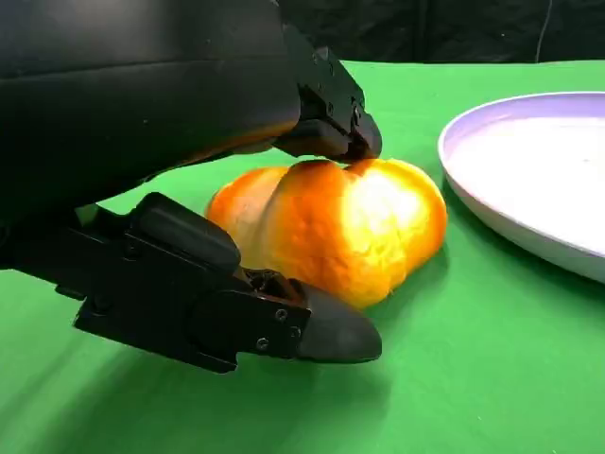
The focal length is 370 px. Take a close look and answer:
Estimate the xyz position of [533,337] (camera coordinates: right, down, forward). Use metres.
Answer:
(0.078, 0.038, 0.127)

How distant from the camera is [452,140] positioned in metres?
0.241

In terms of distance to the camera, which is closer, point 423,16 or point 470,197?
point 470,197

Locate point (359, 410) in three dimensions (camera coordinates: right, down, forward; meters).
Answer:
(0.016, 0.055, 0.111)

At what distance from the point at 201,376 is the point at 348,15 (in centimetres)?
84.1

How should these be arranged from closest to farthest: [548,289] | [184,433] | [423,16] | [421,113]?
[184,433] < [548,289] < [421,113] < [423,16]

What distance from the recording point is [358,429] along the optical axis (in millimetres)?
106

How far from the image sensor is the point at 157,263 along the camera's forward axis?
0.077 meters

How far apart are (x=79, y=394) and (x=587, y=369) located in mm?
165

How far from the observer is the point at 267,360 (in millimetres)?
129

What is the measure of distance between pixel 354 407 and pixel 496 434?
40 mm

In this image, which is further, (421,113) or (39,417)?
(421,113)

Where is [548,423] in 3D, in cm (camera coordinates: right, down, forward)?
(6.8, 5.5, 10.4)

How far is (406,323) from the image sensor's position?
13.7cm

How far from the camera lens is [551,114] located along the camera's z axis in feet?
0.845

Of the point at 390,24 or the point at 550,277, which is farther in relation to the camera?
the point at 390,24

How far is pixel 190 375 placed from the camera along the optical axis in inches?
4.97

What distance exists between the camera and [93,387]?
12.5cm

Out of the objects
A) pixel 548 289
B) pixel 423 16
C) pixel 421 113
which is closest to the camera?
pixel 548 289

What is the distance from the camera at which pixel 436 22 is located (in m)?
0.736

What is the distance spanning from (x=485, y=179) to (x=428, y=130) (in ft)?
0.310

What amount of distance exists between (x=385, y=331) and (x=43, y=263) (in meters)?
0.106

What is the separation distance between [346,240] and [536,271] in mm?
89
